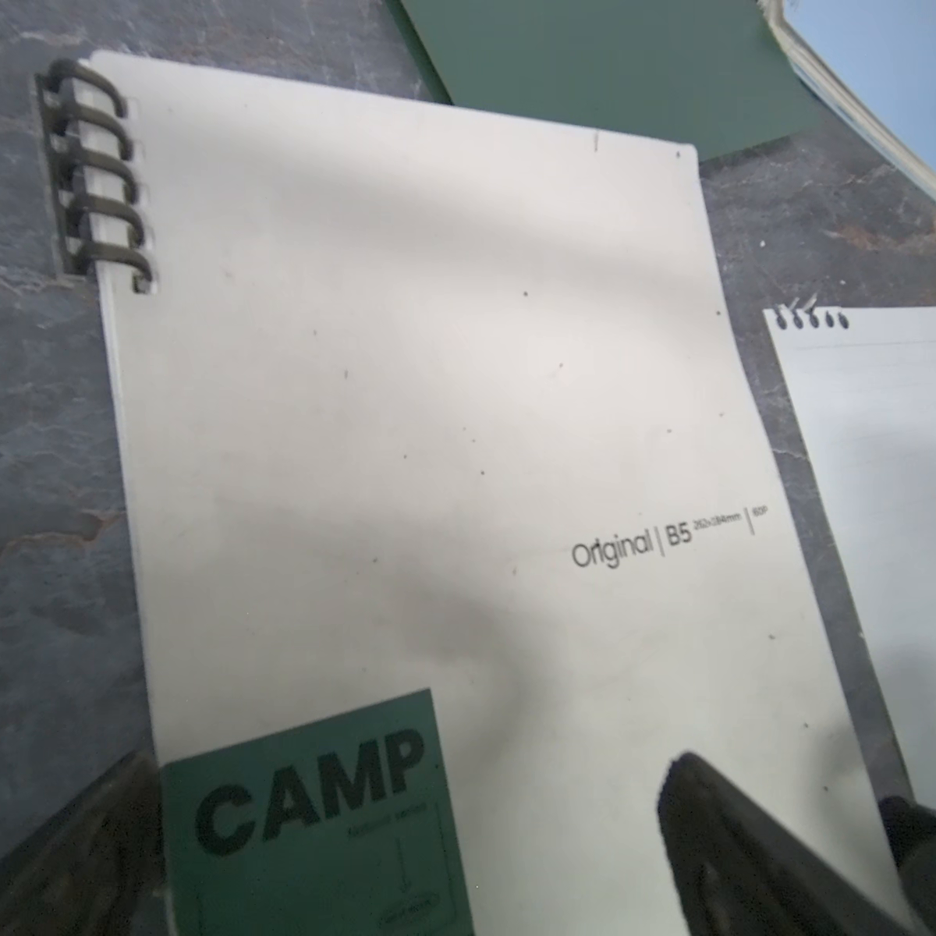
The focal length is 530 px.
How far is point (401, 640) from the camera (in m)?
0.117
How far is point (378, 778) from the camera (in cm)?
10.8
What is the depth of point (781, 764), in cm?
15.0
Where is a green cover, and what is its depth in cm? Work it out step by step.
Position in the image: (306, 817)
Edges: (166, 861), (451, 812)
Size in pixels = sqrt((451 - 166)^2 + (861 - 812)^2) = 289 px
True size: about 5.5 cm
Distance from the camera = focal length * true size / size in pixels = 530 * 5.5 / 289 = 10.1 cm
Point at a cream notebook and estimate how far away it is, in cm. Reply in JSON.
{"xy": [452, 476], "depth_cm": 13.1}
